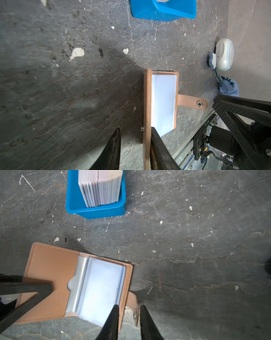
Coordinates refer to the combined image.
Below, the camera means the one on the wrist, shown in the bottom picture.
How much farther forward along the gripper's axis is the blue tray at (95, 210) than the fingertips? about 4.0 inches
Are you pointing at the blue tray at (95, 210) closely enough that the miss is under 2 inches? no
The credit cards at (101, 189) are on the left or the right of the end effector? left
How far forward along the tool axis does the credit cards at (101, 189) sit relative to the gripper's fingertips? about 4.2 inches
